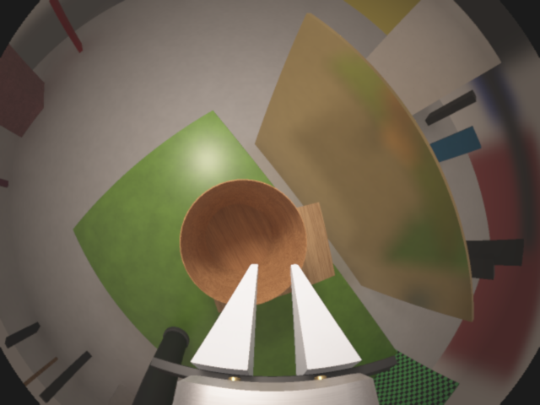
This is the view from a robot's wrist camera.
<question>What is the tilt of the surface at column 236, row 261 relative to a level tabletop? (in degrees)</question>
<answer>0</answer>
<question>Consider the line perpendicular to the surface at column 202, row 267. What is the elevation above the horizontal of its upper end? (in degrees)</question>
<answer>5</answer>
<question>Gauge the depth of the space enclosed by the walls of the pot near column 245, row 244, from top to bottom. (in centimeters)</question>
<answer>21.2</answer>
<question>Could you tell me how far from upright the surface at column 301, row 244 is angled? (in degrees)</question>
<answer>1</answer>
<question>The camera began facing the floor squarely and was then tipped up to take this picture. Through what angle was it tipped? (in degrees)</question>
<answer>14</answer>
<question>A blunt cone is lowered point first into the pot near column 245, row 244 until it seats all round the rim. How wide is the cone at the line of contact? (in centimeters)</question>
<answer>24.5</answer>
